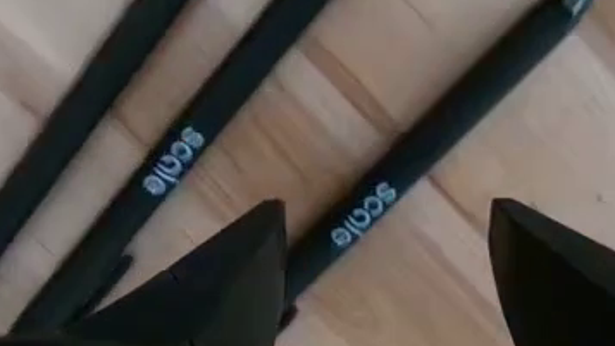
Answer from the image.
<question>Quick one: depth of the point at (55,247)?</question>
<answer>The z-distance from the camera to the point at (55,247) is 146 millimeters.</answer>
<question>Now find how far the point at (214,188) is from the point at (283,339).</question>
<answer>The point at (283,339) and the point at (214,188) sit about 44 millimeters from each other.</answer>
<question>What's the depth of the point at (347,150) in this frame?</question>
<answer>The point at (347,150) sits 132 millimeters from the camera.</answer>
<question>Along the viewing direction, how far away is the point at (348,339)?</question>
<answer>The z-distance from the camera to the point at (348,339) is 147 millimeters.</answer>
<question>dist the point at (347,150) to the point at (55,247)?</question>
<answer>The 3D distance between the point at (347,150) and the point at (55,247) comes to 78 millimeters.</answer>
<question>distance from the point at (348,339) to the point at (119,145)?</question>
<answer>The point at (348,339) and the point at (119,145) sit about 75 millimeters from each other.</answer>
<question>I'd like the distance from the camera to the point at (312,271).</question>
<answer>From the lens, the point at (312,271) is about 138 millimeters away.</answer>
